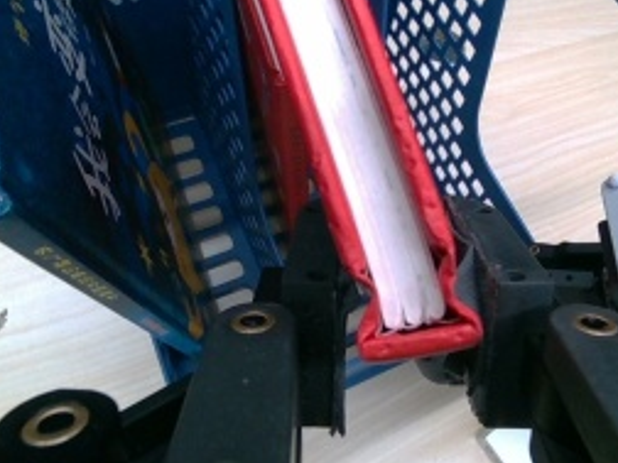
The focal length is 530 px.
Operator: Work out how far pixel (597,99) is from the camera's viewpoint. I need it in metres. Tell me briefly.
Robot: Looks like 0.527 metres.
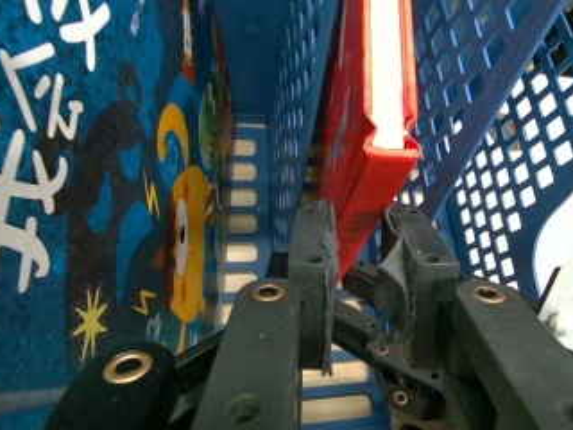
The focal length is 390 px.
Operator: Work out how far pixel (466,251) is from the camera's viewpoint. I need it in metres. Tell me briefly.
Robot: Looks like 0.317 metres.
